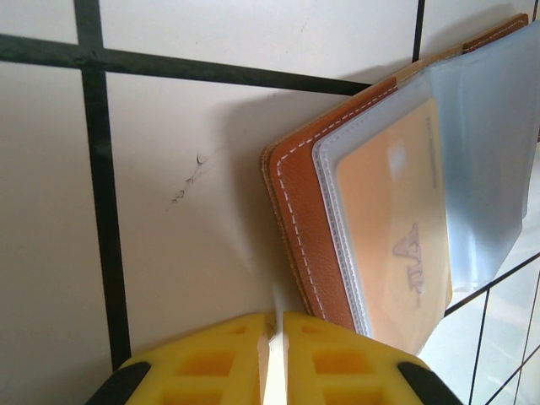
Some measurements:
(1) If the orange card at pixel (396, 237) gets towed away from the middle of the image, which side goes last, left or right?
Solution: left
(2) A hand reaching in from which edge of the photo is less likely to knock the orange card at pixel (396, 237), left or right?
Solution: left
